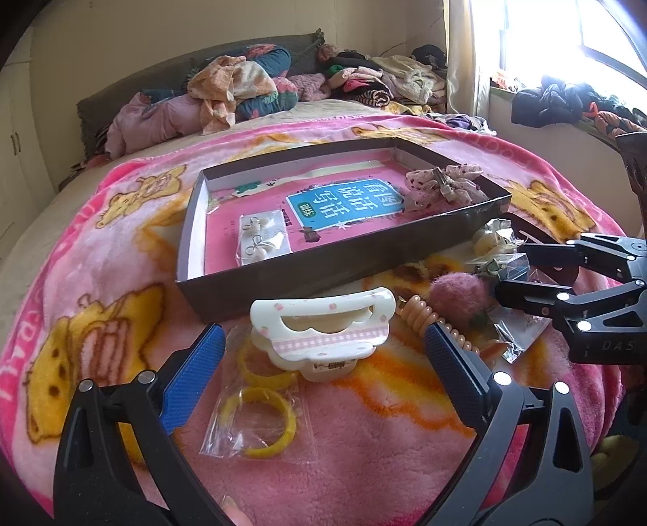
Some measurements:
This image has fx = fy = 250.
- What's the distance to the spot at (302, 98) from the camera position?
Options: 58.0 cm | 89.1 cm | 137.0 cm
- 137.0 cm
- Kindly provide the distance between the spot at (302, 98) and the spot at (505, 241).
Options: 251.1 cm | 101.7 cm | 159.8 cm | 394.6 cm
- 159.8 cm
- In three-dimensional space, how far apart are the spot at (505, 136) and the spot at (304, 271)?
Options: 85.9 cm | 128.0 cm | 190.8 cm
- 190.8 cm
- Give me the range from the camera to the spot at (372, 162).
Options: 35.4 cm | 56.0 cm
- 35.4 cm
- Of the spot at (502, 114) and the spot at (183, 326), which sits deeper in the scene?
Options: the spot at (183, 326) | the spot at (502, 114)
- the spot at (502, 114)
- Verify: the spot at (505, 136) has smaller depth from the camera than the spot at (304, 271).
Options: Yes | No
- No
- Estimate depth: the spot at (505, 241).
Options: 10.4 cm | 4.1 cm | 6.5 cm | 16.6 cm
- 16.6 cm
